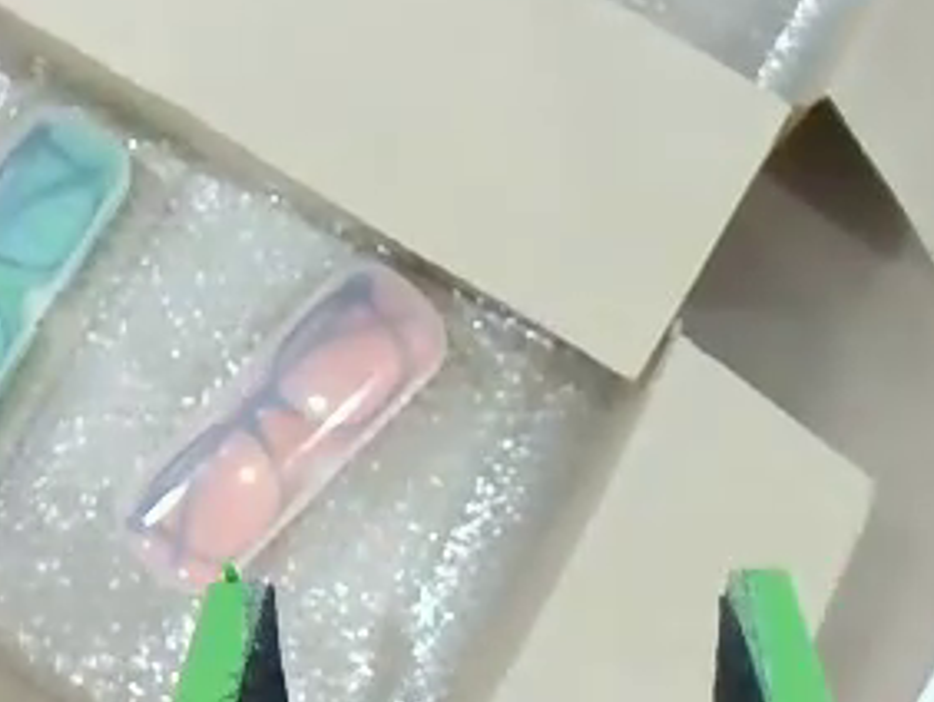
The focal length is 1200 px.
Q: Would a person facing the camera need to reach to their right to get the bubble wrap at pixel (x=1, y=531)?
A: yes
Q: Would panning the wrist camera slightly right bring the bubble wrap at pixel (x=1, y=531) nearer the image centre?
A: no
